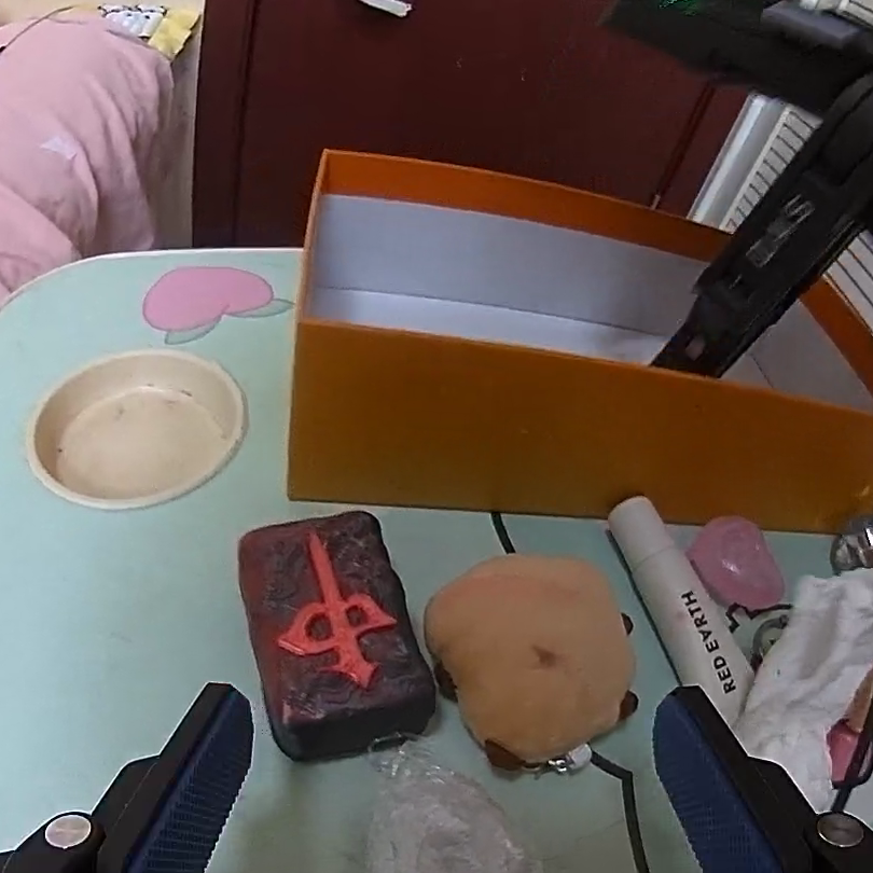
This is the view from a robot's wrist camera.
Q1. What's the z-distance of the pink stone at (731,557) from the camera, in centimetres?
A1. 21.3 cm

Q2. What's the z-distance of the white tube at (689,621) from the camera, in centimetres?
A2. 18.9 cm

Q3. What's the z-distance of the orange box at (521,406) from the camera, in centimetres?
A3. 18.3 cm

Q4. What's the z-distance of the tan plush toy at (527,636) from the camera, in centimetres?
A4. 15.3 cm

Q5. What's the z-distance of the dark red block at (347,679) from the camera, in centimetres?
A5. 14.1 cm

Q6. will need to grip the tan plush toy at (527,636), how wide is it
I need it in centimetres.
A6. 4.9 cm

